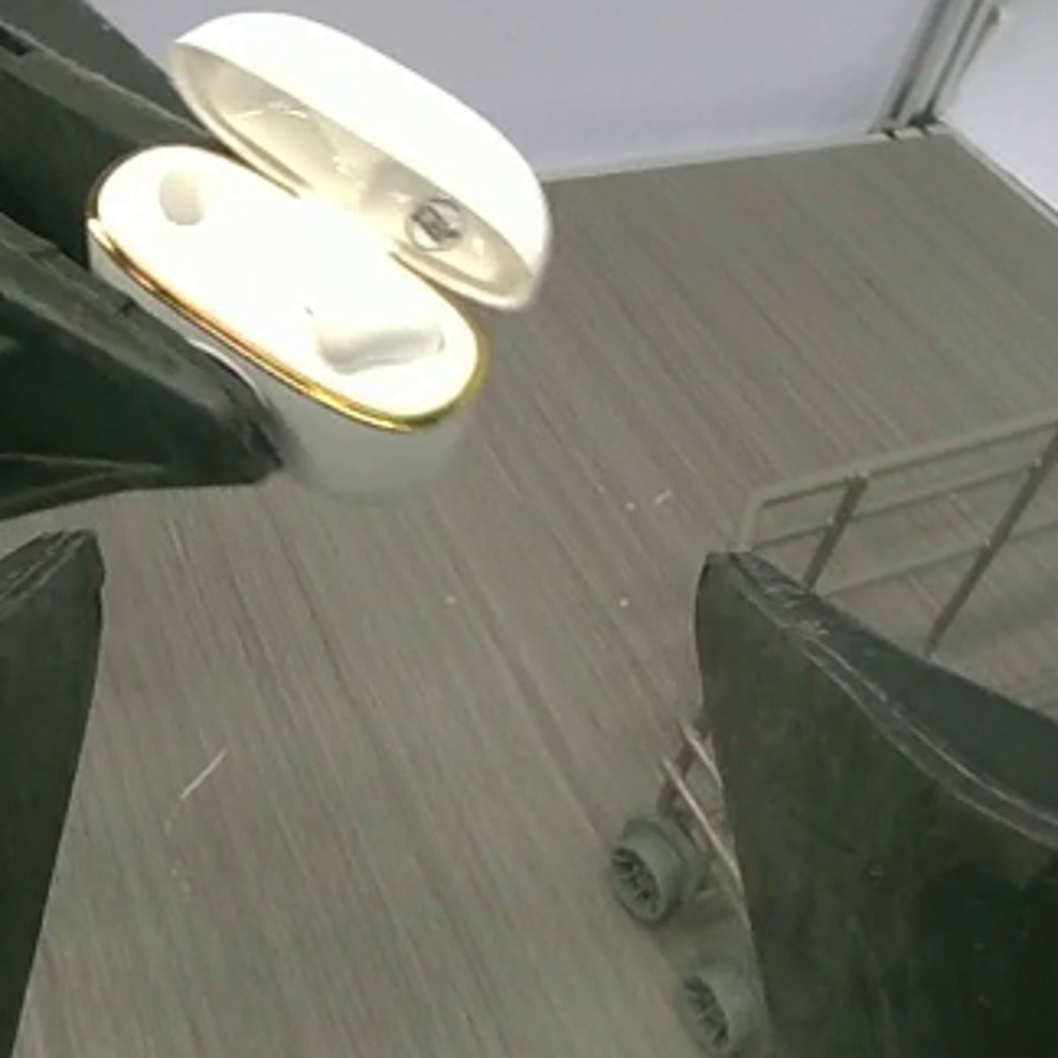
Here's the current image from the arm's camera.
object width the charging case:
5 centimetres
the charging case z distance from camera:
16 centimetres
